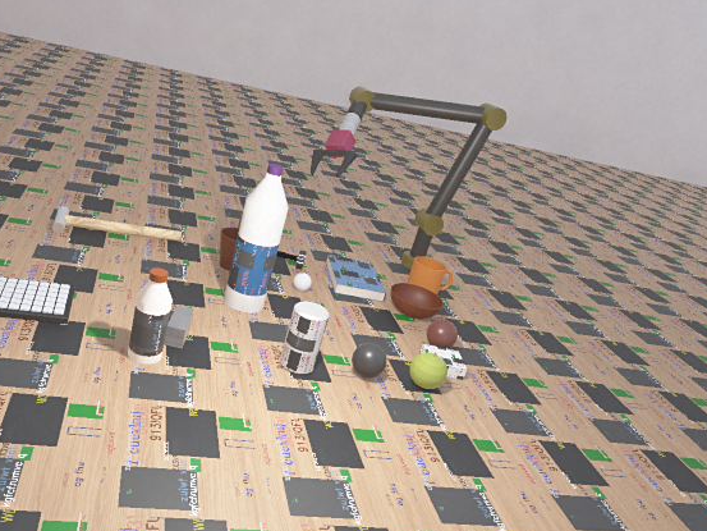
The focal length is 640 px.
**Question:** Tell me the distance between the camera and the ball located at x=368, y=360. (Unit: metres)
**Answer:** Its depth is about 1.20 m.

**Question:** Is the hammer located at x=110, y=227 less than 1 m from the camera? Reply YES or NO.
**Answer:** NO

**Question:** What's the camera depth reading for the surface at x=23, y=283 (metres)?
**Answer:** Somewhere near 1.16 m.

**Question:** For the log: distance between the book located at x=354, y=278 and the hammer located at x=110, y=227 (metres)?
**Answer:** Just about 0.61 m.

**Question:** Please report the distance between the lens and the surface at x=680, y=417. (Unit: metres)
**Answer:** About 1.47 m from the camera.

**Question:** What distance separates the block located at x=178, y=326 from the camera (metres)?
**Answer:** Around 1.13 m.

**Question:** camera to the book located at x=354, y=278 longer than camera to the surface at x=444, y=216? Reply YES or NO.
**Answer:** NO

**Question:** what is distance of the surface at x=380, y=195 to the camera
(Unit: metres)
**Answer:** It's 2.53 m away.

